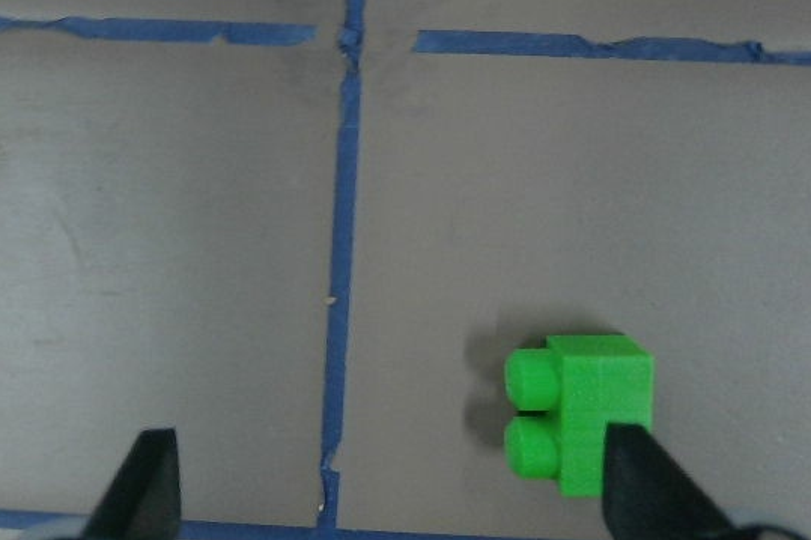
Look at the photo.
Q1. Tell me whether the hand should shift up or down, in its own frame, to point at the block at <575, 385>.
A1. Down

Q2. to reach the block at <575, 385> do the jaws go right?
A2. Yes

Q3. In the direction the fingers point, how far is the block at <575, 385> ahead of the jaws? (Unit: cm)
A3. 12.9 centimetres

